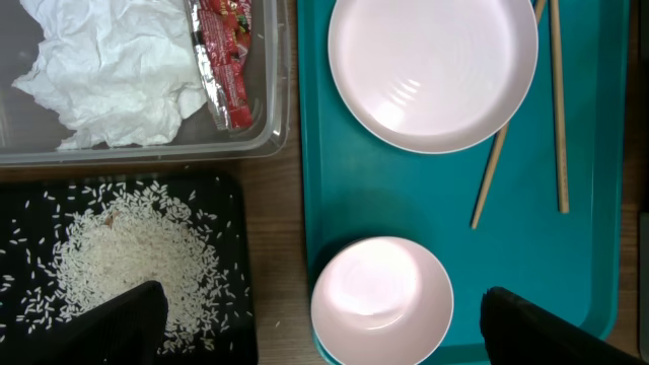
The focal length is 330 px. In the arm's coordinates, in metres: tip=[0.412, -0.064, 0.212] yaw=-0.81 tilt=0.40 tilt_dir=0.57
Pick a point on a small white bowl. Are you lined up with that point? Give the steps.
Small white bowl: at (381, 300)
Going straight down, the gripper lands at: (306, 207)
Gap right in the picture ≈ 0.072 m
Gap up in the picture ≈ -0.092 m
Picture right, in the arm's axes = (cos(yaw), sin(yaw)) = (cos(-0.81), sin(-0.81)) = (0.689, -0.724)
Picture up, in the arm's axes = (-sin(yaw), cos(yaw)) = (0.724, 0.689)
Move = gap right × picture right + gap up × picture up = 0.072 × (0.689, -0.724) + (-0.092) × (0.724, 0.689) = (-0.017, -0.116) m
Goal = tip + move = (0.412, -0.064) + (-0.017, -0.116) = (0.395, -0.180) m
Length of the move = √((-0.017)² + (-0.116)²) = 0.117 m
Lined up (within 0.02 m)? 0.117 ≥ 0.02, so no
